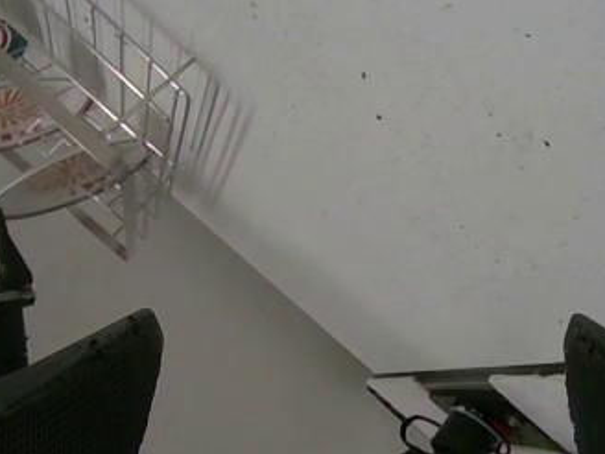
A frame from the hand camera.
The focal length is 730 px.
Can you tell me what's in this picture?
A tilted view of a pale, speckled surface meeting a plain grey one, with a wire rack holding patterned round pieces at the upper left, a dark object with a looped handle at the lower right, and dark gripper fingers at the edges.
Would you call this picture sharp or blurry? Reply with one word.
Blurry
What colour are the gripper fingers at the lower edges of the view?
Black or very dark
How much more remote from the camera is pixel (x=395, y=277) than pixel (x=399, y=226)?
Pixel (x=395, y=277) is 99 mm farther back.
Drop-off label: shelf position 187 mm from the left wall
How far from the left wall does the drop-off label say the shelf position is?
187 mm
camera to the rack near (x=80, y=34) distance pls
About 727 mm from the camera.
